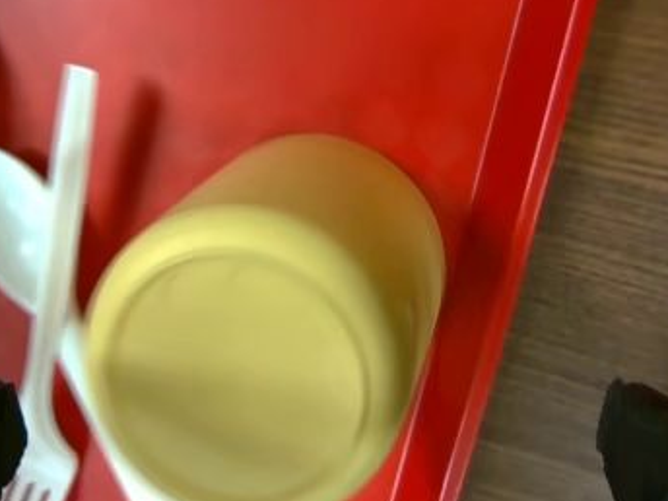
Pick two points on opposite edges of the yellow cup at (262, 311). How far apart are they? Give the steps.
True span: about 5.3 cm
Edge pixels: (177, 209), (383, 456)
Apparent span = sqrt((383 - 177)^2 + (456 - 209)^2) = 322 px
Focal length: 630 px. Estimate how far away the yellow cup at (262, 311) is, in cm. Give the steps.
Distance from the camera = focal length * true span / apparent span = 630 * 5.3 / 322 = 10.4 cm
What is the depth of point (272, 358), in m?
0.10
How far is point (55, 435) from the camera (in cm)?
19.5
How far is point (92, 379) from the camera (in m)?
0.11
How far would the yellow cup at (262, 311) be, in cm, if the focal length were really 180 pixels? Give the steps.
Distance from the camera = focal length * true span / apparent span = 180 * 5.3 / 322 = 3.0 cm
